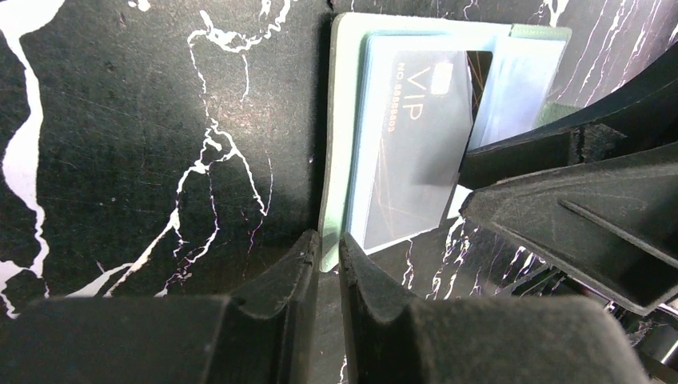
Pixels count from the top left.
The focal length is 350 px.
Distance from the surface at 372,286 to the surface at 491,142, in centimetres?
Just about 12.7 cm.

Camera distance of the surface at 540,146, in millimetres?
Roughly 158 mm from the viewpoint.

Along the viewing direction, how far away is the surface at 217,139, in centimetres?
10.7 cm, roughly.

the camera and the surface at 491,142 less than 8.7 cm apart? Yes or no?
No.

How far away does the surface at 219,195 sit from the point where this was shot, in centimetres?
It's about 11.6 cm away.

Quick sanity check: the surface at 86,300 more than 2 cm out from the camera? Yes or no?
Yes.

